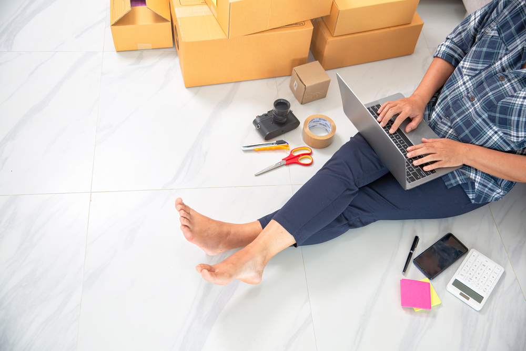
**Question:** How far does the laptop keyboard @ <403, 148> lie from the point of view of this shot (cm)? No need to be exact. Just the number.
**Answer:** 154

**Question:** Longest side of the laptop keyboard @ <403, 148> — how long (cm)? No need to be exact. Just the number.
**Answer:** 27

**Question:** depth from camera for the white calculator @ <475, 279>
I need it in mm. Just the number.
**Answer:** 1659

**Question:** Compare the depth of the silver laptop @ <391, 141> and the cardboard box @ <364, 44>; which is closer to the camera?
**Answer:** silver laptop

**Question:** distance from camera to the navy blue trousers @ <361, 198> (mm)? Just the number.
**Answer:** 1628

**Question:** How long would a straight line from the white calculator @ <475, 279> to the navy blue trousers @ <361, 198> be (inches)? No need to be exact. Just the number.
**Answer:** 19

